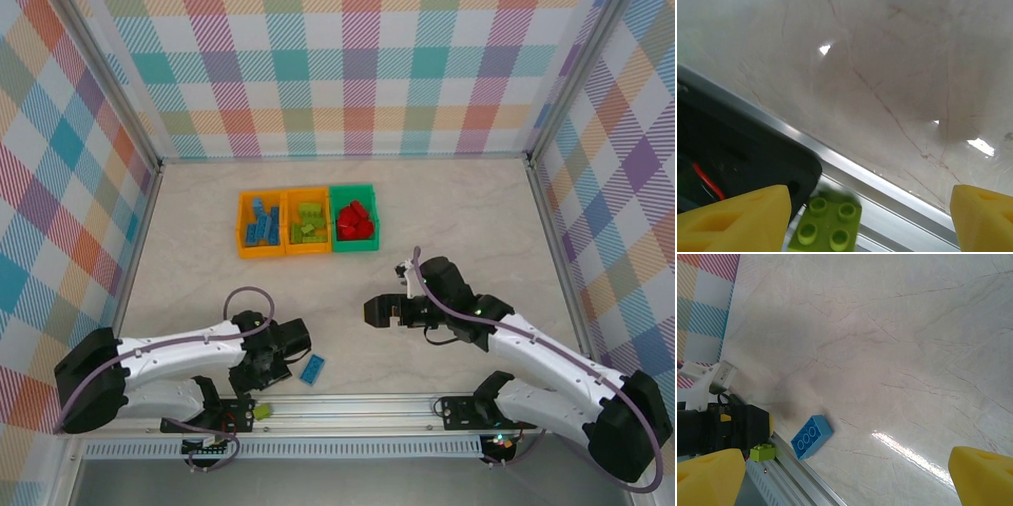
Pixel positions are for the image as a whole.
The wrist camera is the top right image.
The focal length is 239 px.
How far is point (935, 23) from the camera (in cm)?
8.7
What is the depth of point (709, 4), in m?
0.096
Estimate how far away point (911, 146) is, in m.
0.112
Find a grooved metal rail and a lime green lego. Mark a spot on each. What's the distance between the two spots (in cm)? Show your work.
Grooved metal rail: pixel (908, 215), depth ~ 13.3 cm
Lime green lego: pixel (826, 230), depth ~ 12.2 cm
Difference in the image plane ~ 4.4 cm
Depth difference = 13.3 - 12.2 = 1.1 cm
Straight-line distance = sqrt(difference in the image plane**2 + depth difference**2) = sqrt(4.4**2 + 1.1**2) = 4.5 cm
